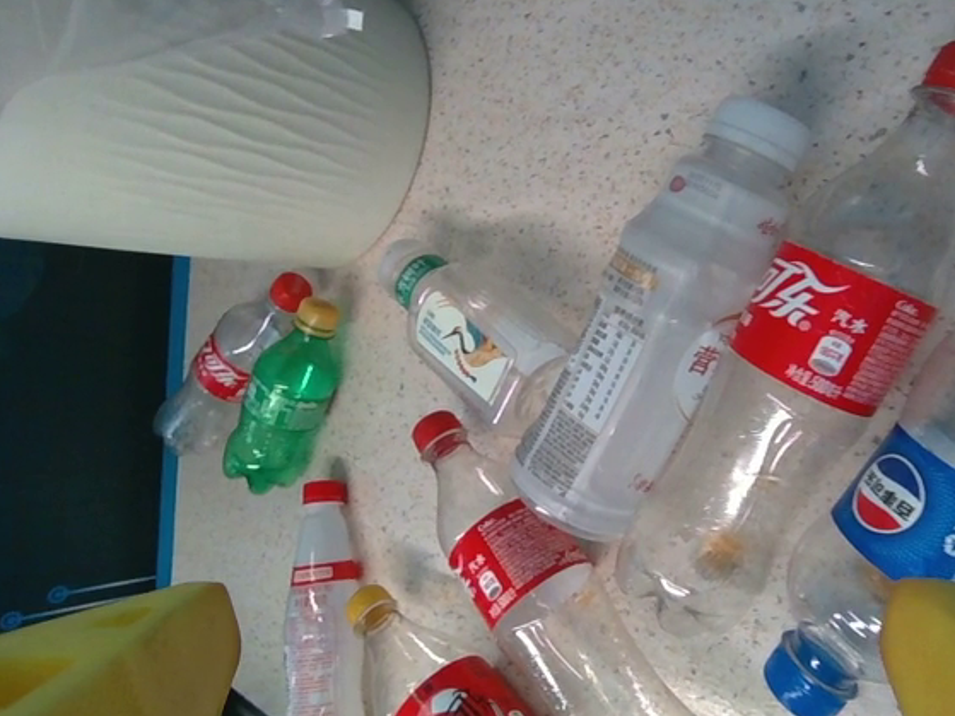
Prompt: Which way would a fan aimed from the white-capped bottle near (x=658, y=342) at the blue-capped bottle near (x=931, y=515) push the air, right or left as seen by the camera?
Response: Right.

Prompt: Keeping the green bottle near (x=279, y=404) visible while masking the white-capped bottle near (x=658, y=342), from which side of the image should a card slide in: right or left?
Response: Right.

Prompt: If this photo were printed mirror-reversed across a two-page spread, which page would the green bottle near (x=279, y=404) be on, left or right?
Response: Right.

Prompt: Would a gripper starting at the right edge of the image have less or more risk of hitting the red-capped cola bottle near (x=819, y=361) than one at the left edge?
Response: More.

